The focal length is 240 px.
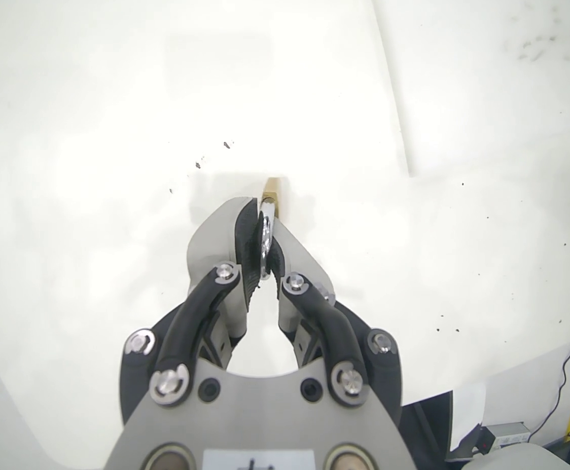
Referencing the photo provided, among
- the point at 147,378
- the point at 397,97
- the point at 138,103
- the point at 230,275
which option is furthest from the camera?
the point at 397,97

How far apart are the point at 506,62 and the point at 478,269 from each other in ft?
0.54

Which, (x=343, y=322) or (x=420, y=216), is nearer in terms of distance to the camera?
(x=343, y=322)

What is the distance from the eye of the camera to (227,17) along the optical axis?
0.14m

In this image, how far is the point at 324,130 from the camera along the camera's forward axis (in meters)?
0.17

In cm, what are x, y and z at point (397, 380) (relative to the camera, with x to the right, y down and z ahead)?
(3.2, 4.1, 7.1)

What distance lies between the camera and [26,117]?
13.6cm

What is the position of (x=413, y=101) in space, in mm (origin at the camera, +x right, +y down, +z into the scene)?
(91, -94, 169)

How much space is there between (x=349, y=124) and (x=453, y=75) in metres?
0.08

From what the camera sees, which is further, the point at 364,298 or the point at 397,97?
the point at 364,298

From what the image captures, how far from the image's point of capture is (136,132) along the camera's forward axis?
0.15 metres

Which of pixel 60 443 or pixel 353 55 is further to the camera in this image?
pixel 60 443

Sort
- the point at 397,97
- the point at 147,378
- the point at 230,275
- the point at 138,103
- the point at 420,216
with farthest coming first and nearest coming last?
the point at 420,216, the point at 397,97, the point at 138,103, the point at 230,275, the point at 147,378

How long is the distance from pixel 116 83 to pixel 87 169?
0.198 ft

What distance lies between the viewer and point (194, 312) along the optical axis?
0.08 meters

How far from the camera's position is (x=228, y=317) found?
9.0 cm

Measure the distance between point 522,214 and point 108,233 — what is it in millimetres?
331

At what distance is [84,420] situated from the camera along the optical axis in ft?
0.66

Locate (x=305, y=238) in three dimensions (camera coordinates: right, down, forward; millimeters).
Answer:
(15, 2, 185)

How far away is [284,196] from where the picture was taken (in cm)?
17.4

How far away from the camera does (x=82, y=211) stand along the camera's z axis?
15.7 cm

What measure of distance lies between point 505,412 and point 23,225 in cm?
128.2

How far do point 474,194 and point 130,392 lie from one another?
9.59 inches
